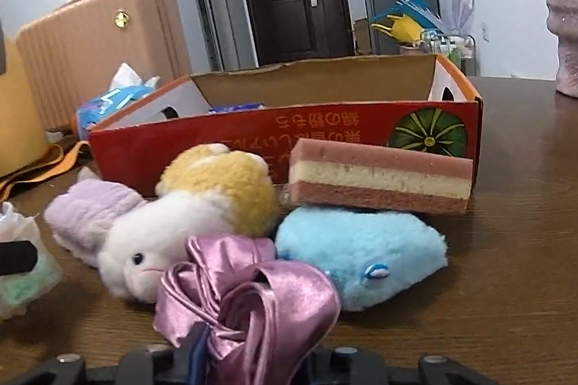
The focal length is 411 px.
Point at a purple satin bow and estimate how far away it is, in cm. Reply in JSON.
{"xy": [251, 306], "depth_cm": 11.9}
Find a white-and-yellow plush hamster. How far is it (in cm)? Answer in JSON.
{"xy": [191, 218], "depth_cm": 21.7}
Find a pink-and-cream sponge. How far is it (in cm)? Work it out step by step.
Pixel: (380, 177)
Edges: (378, 209), (383, 147)
Size in the image = √((383 - 378)² + (209 - 147)²) = 62 px
Actual size ≈ 3.2 cm
Distance from the camera = focal length · actual size / size in the image = 411 · 3.2 / 62 = 21.2 cm
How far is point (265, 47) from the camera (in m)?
4.527
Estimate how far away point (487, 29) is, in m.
1.450
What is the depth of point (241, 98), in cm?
50.8
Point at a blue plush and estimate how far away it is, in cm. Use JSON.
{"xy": [361, 251], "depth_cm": 17.7}
